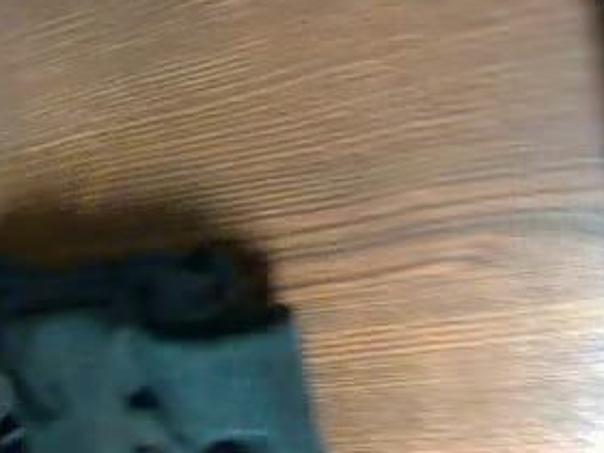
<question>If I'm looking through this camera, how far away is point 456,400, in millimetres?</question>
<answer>242 millimetres</answer>
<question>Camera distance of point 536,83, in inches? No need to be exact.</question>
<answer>8 inches</answer>
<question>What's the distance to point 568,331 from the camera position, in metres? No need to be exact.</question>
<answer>0.23 metres</answer>
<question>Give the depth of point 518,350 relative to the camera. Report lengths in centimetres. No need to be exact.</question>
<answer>23 centimetres</answer>
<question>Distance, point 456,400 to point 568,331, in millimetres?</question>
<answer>43 millimetres</answer>
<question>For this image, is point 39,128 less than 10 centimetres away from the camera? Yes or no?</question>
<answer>no</answer>
